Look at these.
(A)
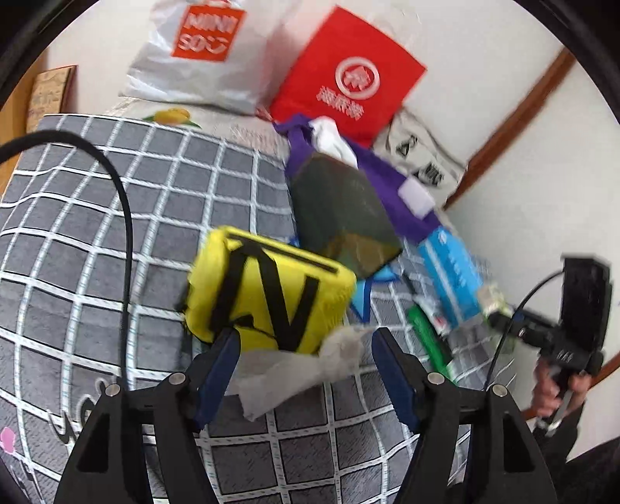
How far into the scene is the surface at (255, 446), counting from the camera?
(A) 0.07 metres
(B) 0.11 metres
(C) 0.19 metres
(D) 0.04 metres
B
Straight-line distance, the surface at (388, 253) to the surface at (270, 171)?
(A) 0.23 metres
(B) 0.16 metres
B
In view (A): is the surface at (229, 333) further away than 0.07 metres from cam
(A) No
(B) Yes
B
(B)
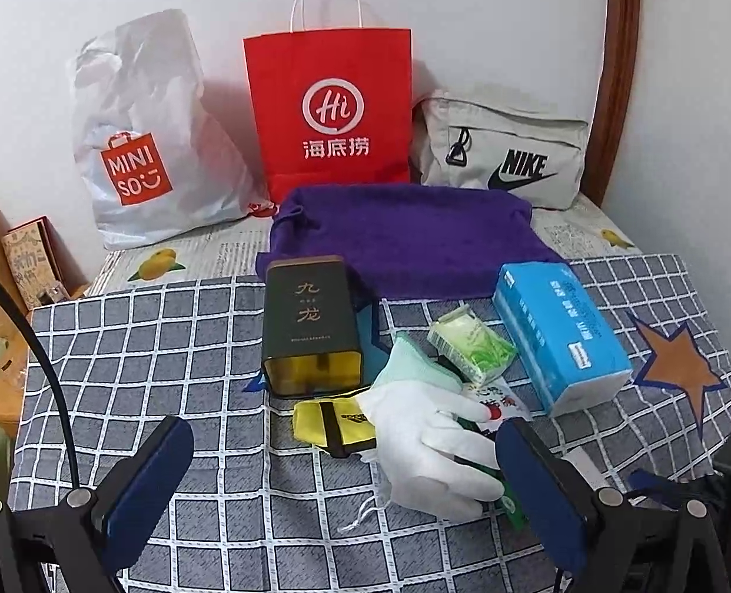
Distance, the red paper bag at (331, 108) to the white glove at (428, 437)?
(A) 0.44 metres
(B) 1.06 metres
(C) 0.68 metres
A
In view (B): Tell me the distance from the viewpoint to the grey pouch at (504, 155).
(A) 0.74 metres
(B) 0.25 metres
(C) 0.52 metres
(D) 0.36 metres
C
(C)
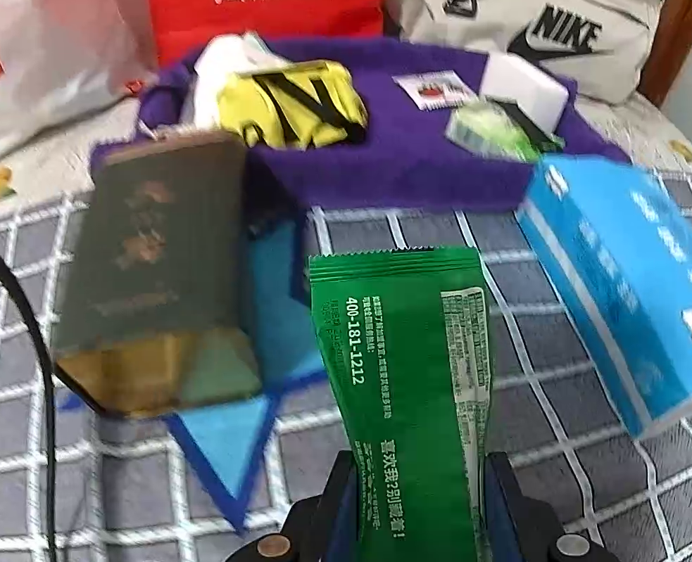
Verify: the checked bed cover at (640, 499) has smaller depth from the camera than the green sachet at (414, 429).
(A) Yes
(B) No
B
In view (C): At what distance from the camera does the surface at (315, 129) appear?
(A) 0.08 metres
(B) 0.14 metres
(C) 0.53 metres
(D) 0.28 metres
D
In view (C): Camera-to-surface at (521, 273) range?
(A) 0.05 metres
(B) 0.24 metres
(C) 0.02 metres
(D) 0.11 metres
B
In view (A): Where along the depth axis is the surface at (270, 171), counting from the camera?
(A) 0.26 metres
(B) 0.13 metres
A
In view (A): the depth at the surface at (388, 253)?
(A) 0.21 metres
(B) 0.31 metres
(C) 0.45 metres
A
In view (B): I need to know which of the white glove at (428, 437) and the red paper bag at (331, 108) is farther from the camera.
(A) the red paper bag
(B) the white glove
A
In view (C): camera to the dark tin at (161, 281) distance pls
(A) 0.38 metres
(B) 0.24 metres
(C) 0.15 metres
C
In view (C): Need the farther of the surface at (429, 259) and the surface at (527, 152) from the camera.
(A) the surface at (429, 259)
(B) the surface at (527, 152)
B
